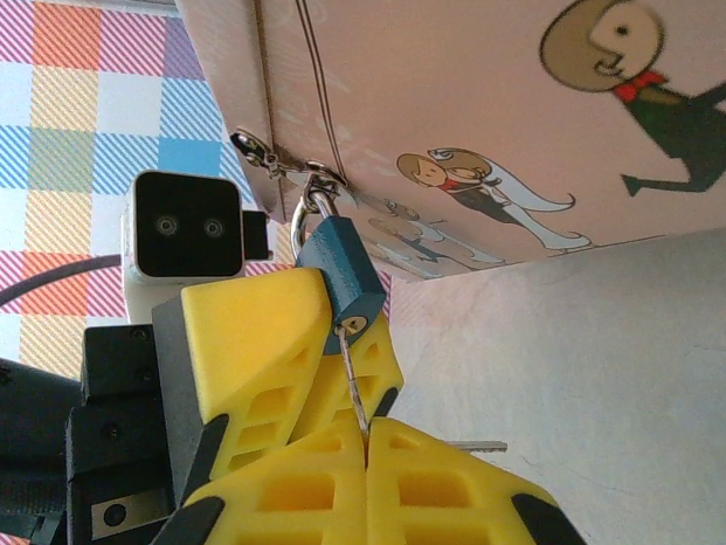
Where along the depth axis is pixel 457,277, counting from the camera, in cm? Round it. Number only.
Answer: 37
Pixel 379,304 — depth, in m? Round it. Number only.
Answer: 0.10
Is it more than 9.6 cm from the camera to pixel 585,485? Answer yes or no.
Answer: Yes
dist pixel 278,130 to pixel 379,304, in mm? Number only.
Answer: 54
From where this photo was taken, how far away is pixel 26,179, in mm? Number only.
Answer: 632
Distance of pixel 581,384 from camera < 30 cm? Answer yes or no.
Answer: Yes
